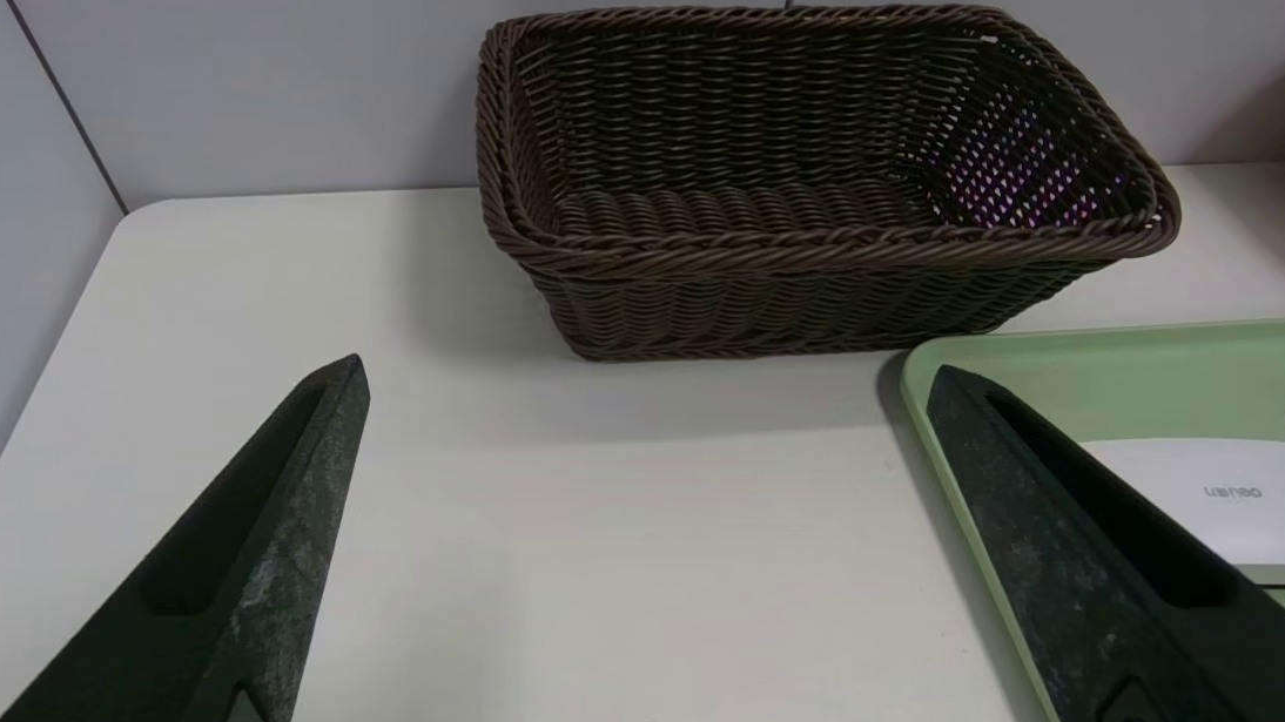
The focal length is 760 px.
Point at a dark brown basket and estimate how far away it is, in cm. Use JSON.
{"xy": [805, 179], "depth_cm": 47.0}
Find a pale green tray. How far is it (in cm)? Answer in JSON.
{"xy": [1191, 378], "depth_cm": 38.2}
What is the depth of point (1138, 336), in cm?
39.2
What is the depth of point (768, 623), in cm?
29.9
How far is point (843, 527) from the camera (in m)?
0.328
